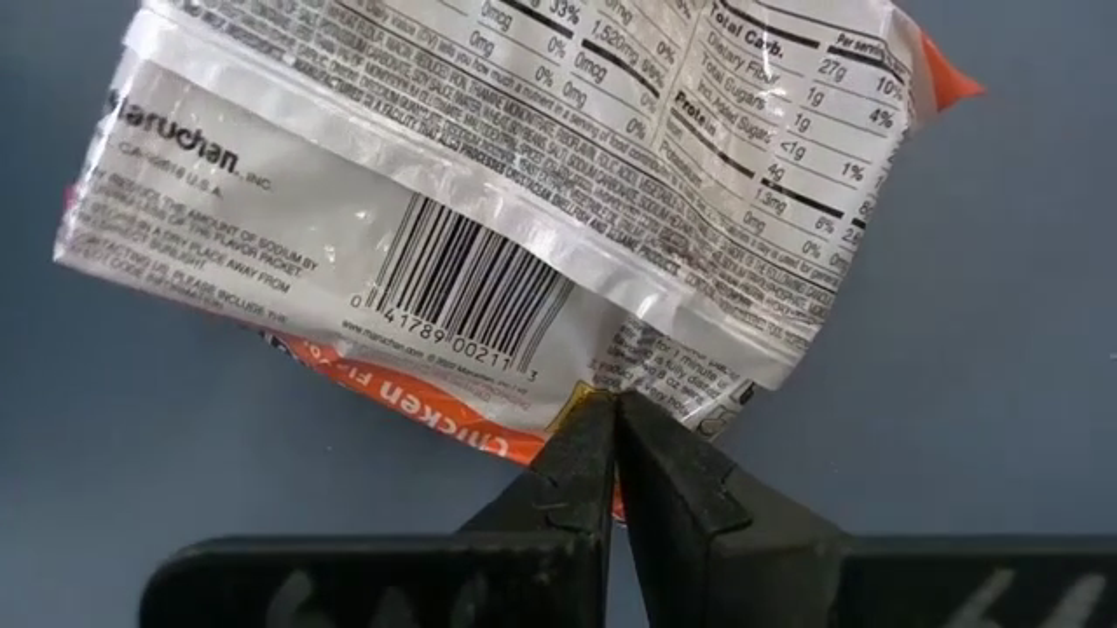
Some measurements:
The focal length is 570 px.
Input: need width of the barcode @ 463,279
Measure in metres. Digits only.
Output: 0.019
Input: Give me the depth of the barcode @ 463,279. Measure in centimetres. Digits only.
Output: 9.3
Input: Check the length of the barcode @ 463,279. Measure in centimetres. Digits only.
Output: 2.9
